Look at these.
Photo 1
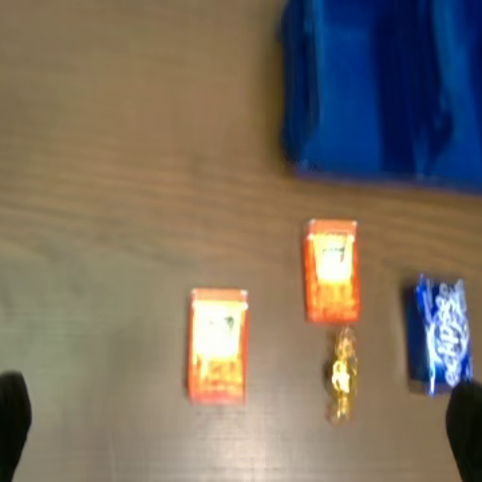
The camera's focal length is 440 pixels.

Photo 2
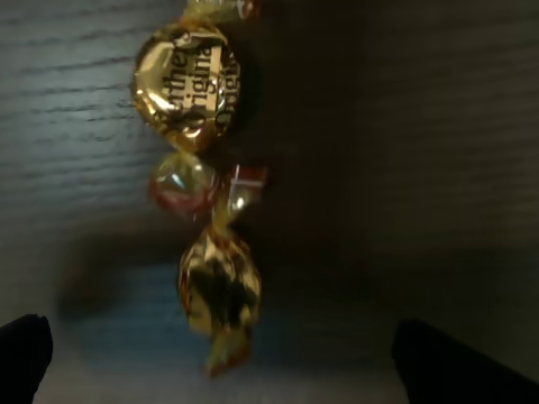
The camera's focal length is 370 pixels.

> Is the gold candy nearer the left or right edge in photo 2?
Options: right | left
left
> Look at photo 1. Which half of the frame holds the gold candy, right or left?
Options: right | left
right
